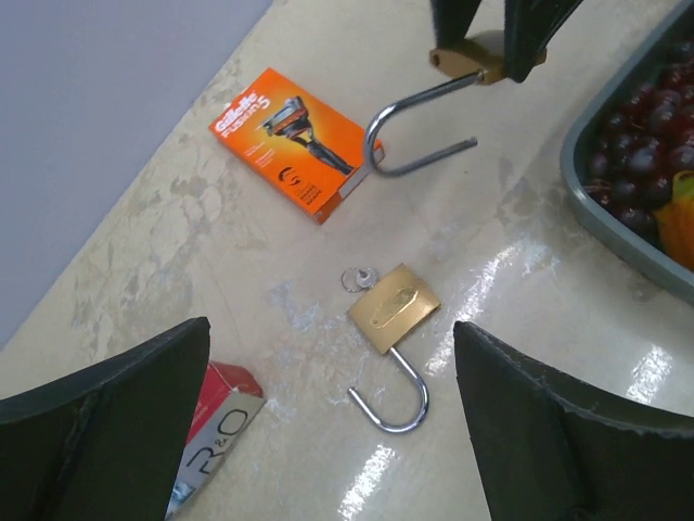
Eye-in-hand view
Prompt: Verify: width of the orange razor box located at (290, 136) > 200 mm?
Response: no

Prompt: what is distance between the orange razor box located at (290, 136) and the grey tray located at (670, 276)
Measure in millimeters.
Response: 350 mm

